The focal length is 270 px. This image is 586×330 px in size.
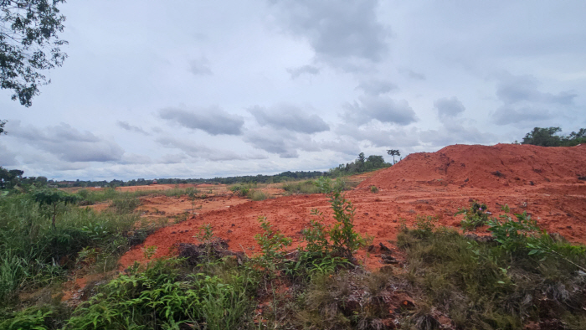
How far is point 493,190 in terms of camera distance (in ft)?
33.8

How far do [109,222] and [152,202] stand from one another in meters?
6.41

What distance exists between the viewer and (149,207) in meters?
9.18

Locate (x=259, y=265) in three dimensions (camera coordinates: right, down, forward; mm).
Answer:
(-433, 1278, 3414)

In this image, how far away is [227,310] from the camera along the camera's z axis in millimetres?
2596

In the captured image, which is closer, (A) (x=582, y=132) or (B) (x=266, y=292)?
(B) (x=266, y=292)

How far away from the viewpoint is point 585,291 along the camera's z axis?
2.41 meters

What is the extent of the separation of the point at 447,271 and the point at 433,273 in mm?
174

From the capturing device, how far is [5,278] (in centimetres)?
330

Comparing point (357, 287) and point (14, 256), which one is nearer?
point (357, 287)

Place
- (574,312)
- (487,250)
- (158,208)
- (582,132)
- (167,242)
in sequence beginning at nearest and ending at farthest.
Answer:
(574,312), (487,250), (167,242), (158,208), (582,132)

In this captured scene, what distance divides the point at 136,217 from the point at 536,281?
22.3ft

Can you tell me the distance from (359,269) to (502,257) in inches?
63.3

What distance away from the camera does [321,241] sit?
366cm

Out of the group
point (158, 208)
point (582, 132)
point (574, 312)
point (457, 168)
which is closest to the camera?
point (574, 312)

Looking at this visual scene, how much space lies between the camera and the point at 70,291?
3396 millimetres

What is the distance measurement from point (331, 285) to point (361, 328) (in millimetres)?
510

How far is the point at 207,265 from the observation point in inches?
135

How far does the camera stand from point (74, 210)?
5.60 meters

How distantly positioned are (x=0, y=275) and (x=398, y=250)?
17.2 feet

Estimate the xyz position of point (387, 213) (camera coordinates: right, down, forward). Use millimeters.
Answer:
(2253, 1152, 6395)

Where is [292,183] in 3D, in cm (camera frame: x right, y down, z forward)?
(-3, 114, 1694)

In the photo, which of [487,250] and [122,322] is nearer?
[122,322]
